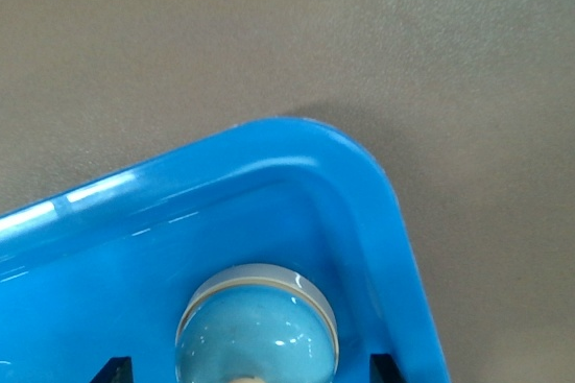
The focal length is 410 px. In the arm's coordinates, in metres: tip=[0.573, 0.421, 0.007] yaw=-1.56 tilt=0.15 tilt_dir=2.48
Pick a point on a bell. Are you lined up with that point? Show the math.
Bell: pixel (256, 348)
Where the gripper would land: (251, 362)
Gap right in the image ~ 0.006 m
Gap up in the image ~ 0.023 m
Image right, in the arm's axes = (cos(yaw), sin(yaw)) = (cos(-1.56), sin(-1.56)) = (0.011, -1.000)
Image up, in the arm's axes = (-sin(yaw), cos(yaw)) = (1.000, 0.011)
Move = gap right * image right + gap up * image up = 0.006 * (0.011, -1.000) + 0.023 * (1.000, 0.011) = (0.023, -0.006) m
New position = tip + move = (0.573, 0.421) + (0.023, -0.006) = (0.596, 0.415) m
Distance to move = sqrt(0.023**2 + (-0.006)**2) = 0.024 m
Lined up (within 0.02 m)? 0.024 >= 0.02, so no
